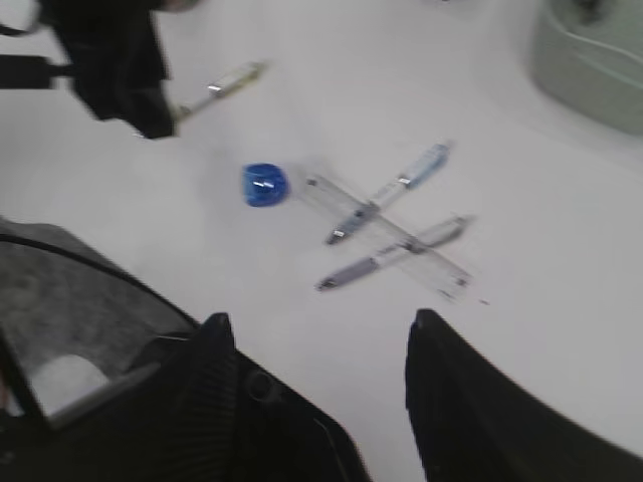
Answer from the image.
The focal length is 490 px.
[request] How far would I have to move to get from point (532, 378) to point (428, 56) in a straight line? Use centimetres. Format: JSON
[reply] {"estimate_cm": 30.8}
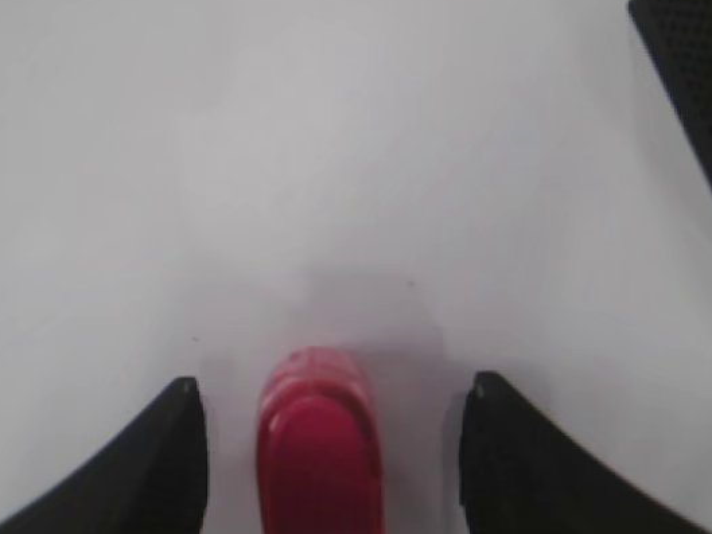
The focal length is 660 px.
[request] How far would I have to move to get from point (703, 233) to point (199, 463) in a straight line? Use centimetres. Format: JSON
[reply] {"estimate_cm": 11.2}
